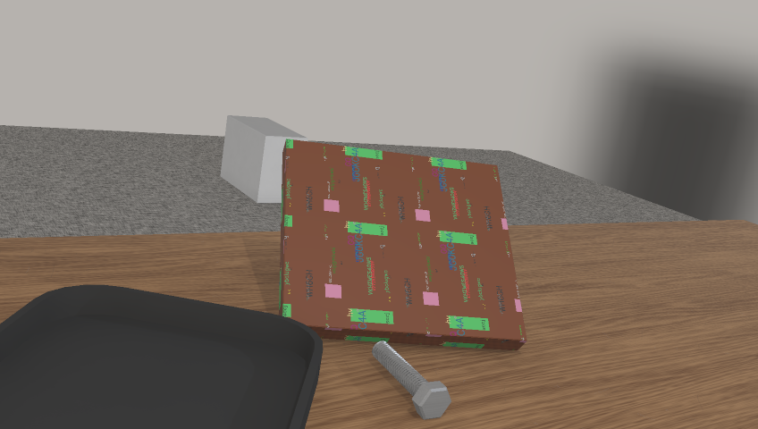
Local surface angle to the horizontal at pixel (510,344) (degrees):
50 deg
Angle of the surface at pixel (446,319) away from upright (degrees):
50 deg
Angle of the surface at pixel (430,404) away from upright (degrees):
0 deg
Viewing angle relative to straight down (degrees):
75 deg
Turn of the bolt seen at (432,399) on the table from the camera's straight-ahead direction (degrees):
30 deg
